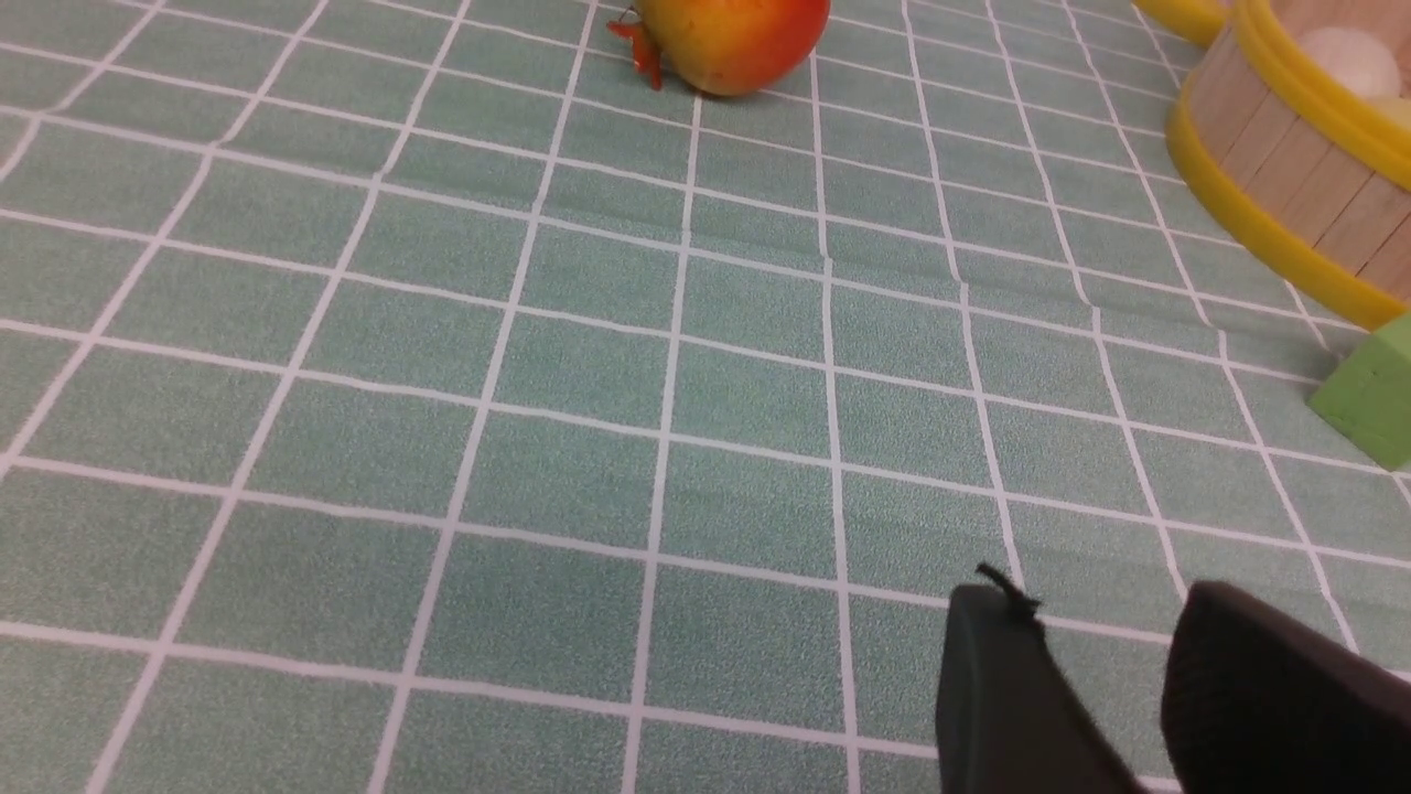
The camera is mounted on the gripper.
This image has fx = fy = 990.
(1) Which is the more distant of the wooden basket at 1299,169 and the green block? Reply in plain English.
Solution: The wooden basket, it's more distant.
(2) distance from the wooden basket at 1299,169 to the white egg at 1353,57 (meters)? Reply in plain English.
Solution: About 0.066 metres.
